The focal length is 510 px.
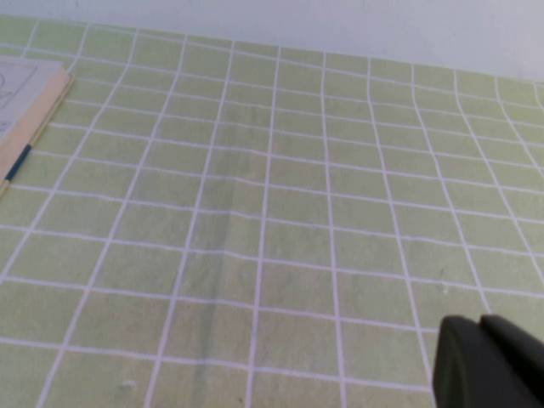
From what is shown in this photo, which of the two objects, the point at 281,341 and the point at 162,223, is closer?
the point at 281,341

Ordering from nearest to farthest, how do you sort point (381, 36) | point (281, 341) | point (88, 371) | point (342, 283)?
1. point (88, 371)
2. point (281, 341)
3. point (342, 283)
4. point (381, 36)

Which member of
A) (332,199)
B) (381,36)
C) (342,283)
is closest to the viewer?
(342,283)

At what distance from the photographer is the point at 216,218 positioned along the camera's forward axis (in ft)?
1.137

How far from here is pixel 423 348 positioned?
0.963 feet

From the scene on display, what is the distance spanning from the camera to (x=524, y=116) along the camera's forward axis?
52.3cm

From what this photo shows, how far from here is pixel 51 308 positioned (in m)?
0.276

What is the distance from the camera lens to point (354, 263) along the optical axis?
335 millimetres

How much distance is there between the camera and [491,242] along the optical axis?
1.222ft

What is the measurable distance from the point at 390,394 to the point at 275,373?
6.0cm

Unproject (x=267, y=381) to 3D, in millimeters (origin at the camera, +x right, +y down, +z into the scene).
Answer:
(-2, 84, 263)

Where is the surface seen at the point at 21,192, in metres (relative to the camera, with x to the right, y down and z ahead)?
(-0.162, -0.015, 0.338)

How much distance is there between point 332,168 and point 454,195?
0.320 ft

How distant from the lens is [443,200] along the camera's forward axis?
15.77 inches

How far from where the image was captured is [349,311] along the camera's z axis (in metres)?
0.305

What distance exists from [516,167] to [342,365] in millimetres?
277

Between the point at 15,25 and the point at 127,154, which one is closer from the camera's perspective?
the point at 127,154

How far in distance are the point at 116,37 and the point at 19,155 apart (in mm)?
193

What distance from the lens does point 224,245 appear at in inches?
12.95

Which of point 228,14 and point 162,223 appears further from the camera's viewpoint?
point 228,14

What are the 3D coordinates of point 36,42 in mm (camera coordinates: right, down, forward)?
(-216, -161, 481)

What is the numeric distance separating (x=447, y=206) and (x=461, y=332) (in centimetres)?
30.9

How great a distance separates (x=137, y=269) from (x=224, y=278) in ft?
0.169
